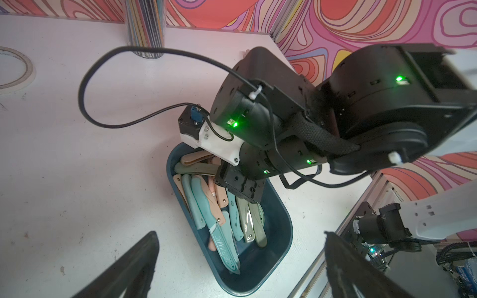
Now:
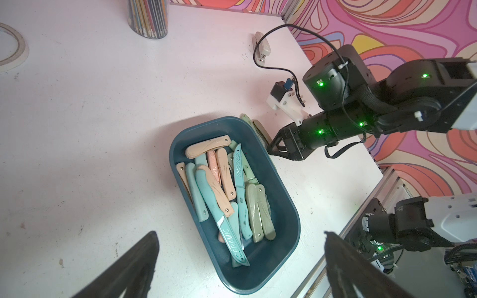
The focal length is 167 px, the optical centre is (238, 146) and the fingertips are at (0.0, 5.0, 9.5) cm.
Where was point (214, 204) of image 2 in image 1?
[207, 211]
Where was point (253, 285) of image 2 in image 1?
[248, 289]
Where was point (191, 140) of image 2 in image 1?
[187, 151]
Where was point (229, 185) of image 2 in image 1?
[222, 193]
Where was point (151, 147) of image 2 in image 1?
[149, 158]
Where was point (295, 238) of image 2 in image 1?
[287, 242]
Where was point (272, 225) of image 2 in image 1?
[264, 232]
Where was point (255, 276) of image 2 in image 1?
[250, 280]
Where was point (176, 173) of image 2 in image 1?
[173, 183]
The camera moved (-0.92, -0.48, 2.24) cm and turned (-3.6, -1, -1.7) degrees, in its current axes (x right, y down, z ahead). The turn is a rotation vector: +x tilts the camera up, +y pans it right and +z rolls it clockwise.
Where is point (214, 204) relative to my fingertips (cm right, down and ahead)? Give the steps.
Same point in image 1: (207, 211)
Lens distortion: small
Without the rotation = (207, 211) rotated by (3.6, 1, 1.7) degrees = (209, 198)
Disparity in y = 198 − 204 = -6 px, too small to triangulate
Depth ≈ 28.1 cm
Right of the camera ≈ -4.0 cm
Down from the camera ≈ 9.2 cm
From the fingertips = (right, down, depth) − fingertips = (-4.0, 9.2, 28.1) − (0.0, 5.0, 9.5) = (-4.0, 4.2, 18.6) cm
Between the fingers? no
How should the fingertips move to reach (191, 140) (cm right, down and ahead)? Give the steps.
Same point in image 1: (187, 151)
Lens distortion: small
Without the rotation = (187, 151) rotated by (3.6, 1, 1.7) degrees = (190, 139)
Disparity in x = 190 − 191 = -1 px, too small to triangulate
Depth ≈ 30.0 cm
Right of the camera ≈ -8.4 cm
Down from the camera ≈ -0.9 cm
From the fingertips = (right, down, depth) − fingertips = (-8.4, -0.9, 30.0) − (0.0, 5.0, 9.5) = (-8.4, -5.9, 20.5) cm
Between the fingers? no
